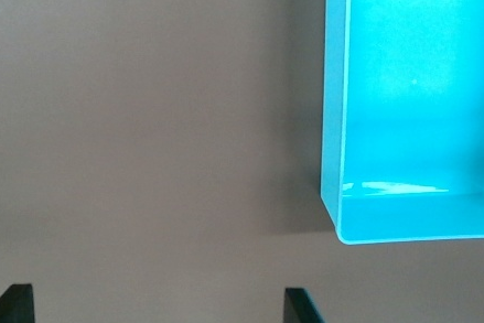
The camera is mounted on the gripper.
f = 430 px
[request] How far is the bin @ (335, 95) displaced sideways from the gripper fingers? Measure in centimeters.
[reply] 15 cm right
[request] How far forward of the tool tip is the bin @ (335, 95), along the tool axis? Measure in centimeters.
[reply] 26 cm
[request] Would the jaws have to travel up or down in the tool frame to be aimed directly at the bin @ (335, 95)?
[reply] up
